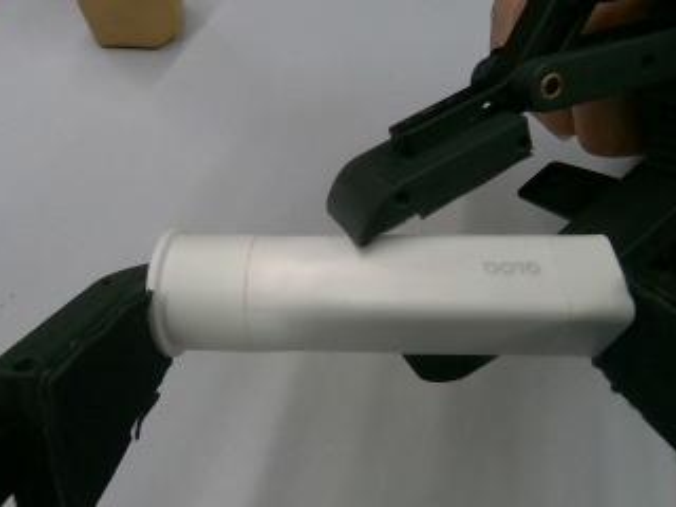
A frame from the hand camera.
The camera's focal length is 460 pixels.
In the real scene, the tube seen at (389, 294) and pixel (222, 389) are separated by 154 mm, point to point.
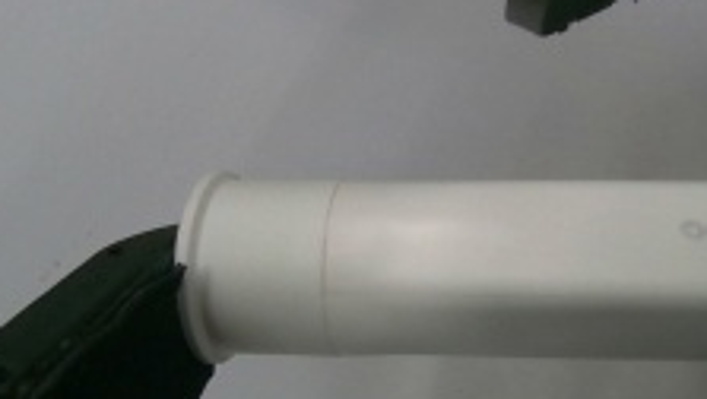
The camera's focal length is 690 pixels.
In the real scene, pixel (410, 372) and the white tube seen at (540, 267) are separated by 152 mm, point to point.
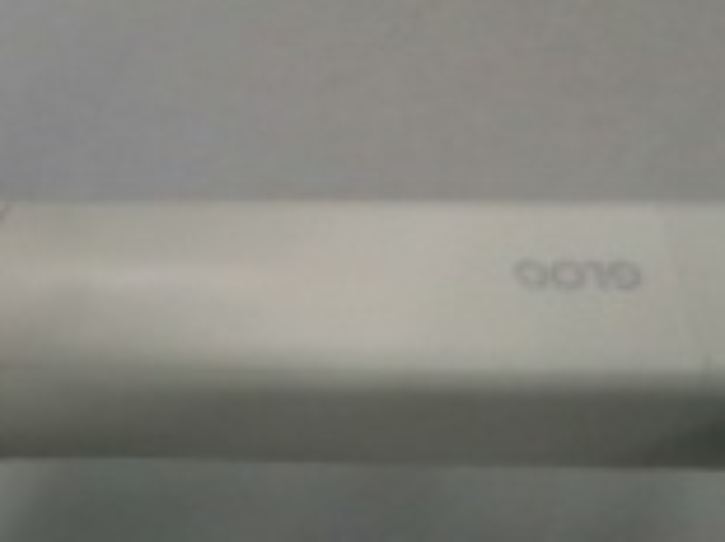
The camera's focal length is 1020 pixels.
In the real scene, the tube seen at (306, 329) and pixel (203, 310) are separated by 8 mm, point to point.
